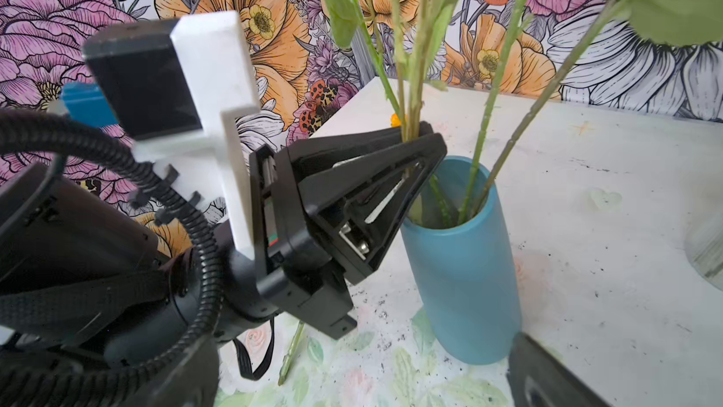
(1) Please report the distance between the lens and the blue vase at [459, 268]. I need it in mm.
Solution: Depth: 204 millimeters.
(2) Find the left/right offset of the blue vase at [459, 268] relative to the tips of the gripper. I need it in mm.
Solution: It comes to 69 millimeters to the right.
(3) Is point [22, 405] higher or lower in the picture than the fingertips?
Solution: Point [22, 405] is lower in the picture.
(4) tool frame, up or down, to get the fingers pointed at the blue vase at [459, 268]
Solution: It's down in the gripper's frame.
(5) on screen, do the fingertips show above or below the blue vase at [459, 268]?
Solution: In the image, the fingertips are below the blue vase at [459, 268].
